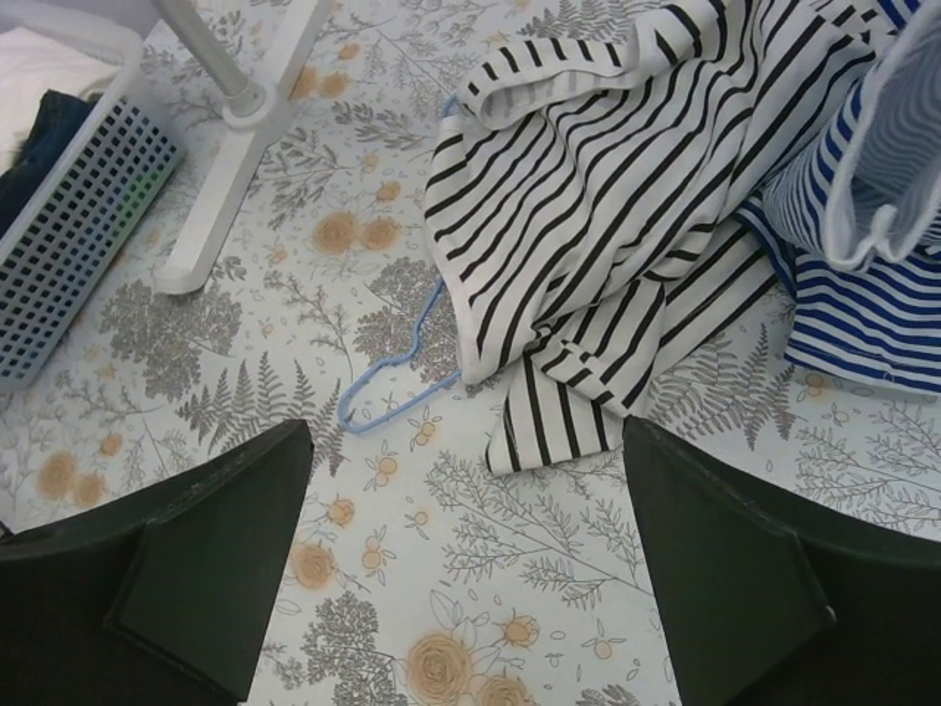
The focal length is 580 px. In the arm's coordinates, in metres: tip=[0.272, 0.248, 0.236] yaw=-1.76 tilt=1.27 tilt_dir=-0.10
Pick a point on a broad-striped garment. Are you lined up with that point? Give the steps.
Broad-striped garment: pixel (879, 319)
Where the gripper would land if it went straight down: (576, 522)
Offset right in the image ≈ 0.177 m
Offset up in the image ≈ 0.100 m
Image right, in the arm's axes = (cos(yaw), sin(yaw)) = (cos(-1.76), sin(-1.76)) = (-0.188, -0.982)
Image up, in the arm's axes = (-sin(yaw), cos(yaw)) = (0.982, -0.188)
Move = offset right * image right + offset up * image up = 0.177 * (-0.188, -0.982) + 0.100 * (0.982, -0.188) = (0.065, -0.193) m
New position = tip + move = (0.272, 0.248) + (0.065, -0.193) = (0.337, 0.055) m
Length of the move = sqrt(0.065^2 + (-0.193)^2) = 0.204 m
Lined up (within 0.02 m)? 0.204 >= 0.02, so no
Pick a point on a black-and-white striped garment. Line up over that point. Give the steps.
Black-and-white striped garment: pixel (593, 165)
Where the gripper would land if it went straight down: (576, 522)
Offset right in the image ≈ 0.032 m
Offset up in the image ≈ 0.210 m
Image right, in the arm's axes = (cos(yaw), sin(yaw)) = (cos(-1.76), sin(-1.76)) = (-0.188, -0.982)
Image up, in the arm's axes = (-sin(yaw), cos(yaw)) = (0.982, -0.188)
Move = offset right * image right + offset up * image up = 0.032 * (-0.188, -0.982) + 0.210 * (0.982, -0.188) = (0.200, -0.071) m
New position = tip + move = (0.272, 0.248) + (0.200, -0.071) = (0.472, 0.177) m
Length of the move = sqrt(0.200^2 + (-0.071)^2) = 0.212 m
Lined up already (within 0.02 m)? 0.212 >= 0.02, so no
